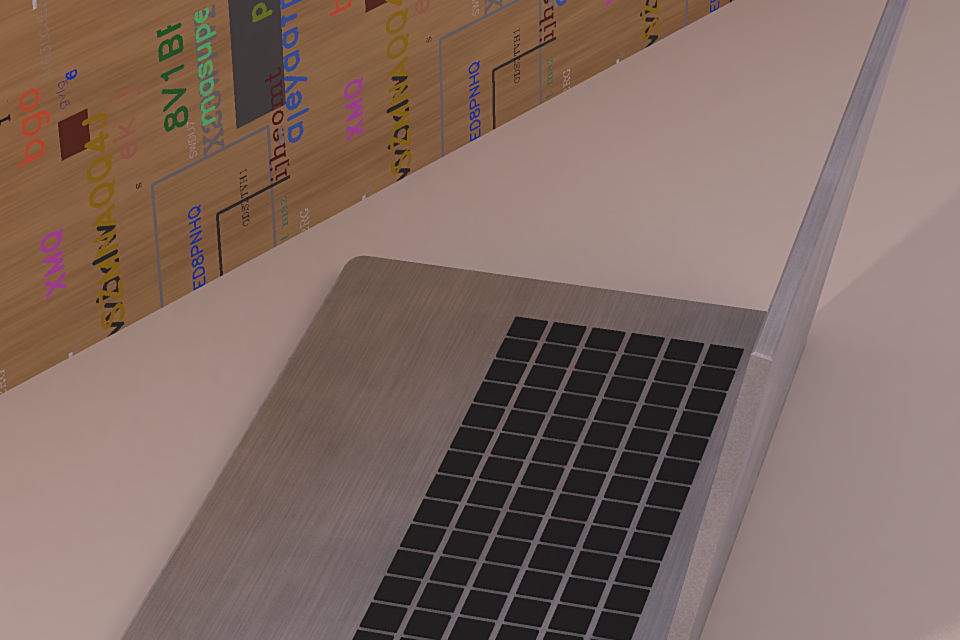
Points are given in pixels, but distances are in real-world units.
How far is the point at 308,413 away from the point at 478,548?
13.1 centimetres

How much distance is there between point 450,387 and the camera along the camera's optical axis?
4.827ft

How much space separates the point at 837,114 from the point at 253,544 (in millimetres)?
487

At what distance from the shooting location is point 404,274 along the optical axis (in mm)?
1554

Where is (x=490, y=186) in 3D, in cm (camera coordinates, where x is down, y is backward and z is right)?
(-6.9, -164.7, 0.5)

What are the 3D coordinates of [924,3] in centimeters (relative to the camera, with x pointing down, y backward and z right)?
(-18.0, -181.2, 25.3)

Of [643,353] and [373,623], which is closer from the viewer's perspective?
[373,623]

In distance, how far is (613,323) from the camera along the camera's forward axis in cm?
151.5

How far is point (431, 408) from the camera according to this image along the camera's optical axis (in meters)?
1.457

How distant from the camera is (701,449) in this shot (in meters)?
1.425

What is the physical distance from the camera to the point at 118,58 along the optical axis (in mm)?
1468

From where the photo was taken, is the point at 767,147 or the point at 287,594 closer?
the point at 287,594

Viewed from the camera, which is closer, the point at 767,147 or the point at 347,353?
the point at 347,353

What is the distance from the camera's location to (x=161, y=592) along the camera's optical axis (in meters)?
1.345

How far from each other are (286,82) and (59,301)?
161mm

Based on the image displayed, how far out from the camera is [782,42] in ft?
5.823
